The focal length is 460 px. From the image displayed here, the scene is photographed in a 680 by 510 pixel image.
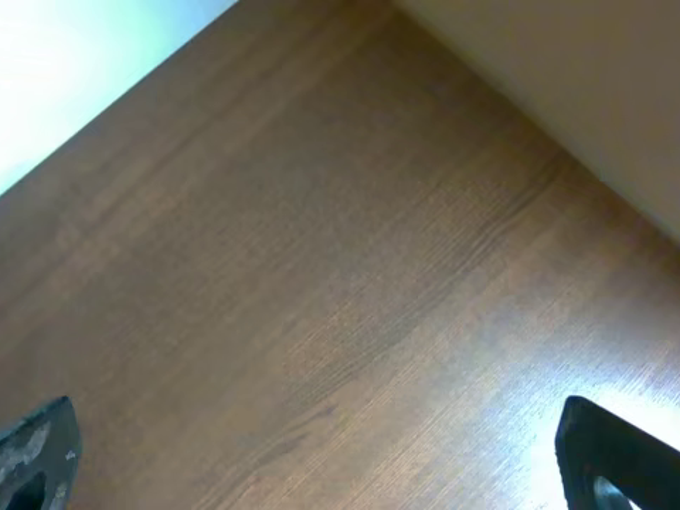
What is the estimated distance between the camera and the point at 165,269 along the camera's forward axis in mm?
482

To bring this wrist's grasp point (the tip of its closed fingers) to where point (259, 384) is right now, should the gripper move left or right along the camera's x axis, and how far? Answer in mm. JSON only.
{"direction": "left", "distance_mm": 77}

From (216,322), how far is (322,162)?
0.207 metres

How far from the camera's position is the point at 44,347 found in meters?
0.463

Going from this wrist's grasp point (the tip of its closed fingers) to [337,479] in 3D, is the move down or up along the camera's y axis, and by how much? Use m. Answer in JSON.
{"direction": "down", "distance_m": 0.180}

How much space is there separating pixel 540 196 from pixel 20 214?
572mm

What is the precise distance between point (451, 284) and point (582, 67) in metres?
0.234

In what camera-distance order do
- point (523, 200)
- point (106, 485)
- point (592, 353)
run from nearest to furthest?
point (106, 485) → point (592, 353) → point (523, 200)

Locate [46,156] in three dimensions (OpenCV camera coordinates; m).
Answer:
(-0.336, -0.112, 0.509)

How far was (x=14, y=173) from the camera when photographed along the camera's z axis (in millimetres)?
492

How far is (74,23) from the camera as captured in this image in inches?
16.43

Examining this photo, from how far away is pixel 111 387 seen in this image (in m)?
0.455

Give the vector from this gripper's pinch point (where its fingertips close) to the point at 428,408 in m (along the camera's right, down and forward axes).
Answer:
(0.090, 0.116, 0.359)

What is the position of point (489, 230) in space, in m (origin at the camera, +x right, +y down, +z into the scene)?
(0.158, -0.026, 0.495)

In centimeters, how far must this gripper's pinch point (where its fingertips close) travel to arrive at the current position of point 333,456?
38.3

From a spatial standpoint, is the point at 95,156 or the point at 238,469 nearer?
the point at 238,469

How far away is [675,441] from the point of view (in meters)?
0.450

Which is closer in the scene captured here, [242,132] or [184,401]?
[184,401]

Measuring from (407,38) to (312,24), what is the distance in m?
0.115

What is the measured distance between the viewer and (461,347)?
0.467m

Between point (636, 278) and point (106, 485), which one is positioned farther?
point (636, 278)

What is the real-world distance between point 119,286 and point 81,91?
21.4 centimetres

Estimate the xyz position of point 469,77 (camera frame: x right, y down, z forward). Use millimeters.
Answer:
(149, -206, 535)

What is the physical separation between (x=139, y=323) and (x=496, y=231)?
0.387 m

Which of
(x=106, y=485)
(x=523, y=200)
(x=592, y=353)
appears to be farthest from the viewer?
(x=523, y=200)

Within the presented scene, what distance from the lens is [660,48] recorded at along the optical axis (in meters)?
0.356

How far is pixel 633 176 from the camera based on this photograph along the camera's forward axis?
47.0 centimetres
